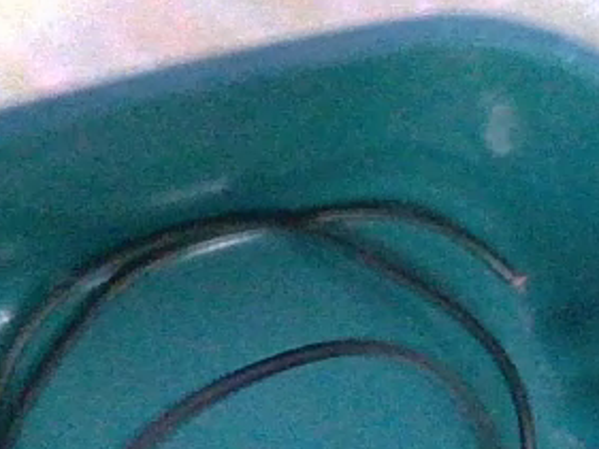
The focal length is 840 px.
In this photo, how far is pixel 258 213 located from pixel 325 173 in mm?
20

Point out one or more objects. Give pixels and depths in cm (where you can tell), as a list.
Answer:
- thin black cables (316, 350)
- dark teal oval plastic tray (254, 77): 12.9 cm

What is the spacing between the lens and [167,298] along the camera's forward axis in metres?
0.180

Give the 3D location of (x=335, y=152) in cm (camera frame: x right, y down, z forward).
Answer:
(0.7, -1.4, 16.3)

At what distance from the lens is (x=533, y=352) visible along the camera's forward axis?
0.626ft

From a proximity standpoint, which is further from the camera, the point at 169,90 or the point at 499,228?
the point at 499,228

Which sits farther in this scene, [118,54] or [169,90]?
[118,54]

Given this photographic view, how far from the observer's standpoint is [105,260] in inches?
6.93

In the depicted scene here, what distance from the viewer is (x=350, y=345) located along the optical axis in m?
0.185

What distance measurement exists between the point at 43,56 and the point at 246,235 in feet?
0.206

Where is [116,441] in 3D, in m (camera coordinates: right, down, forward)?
(-0.038, 0.045, 0.172)

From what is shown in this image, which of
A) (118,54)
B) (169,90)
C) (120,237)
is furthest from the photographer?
(118,54)

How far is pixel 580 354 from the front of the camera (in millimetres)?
184

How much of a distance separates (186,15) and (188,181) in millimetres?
61

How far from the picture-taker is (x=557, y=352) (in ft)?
0.619

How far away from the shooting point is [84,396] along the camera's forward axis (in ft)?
0.567

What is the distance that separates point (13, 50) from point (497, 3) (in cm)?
12.0

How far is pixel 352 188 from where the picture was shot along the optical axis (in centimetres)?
18.2
